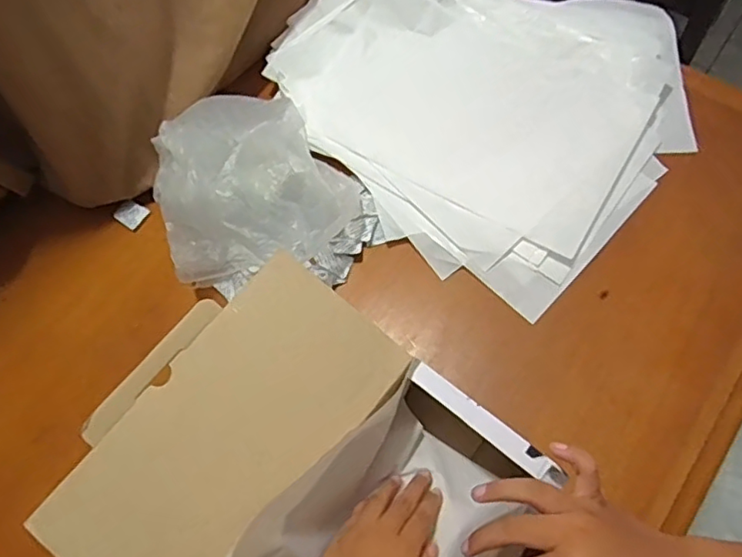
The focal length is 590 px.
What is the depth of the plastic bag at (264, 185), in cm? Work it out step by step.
Edges: (154, 200), (373, 201)
Physical span ≈ 21.8 cm
Span in the image = √((373 - 154)² + (201 - 200)²) = 219 px
Distance from the camera = focal length × physical span / span in the image = 590 × 21.8 / 219 = 58.7 cm
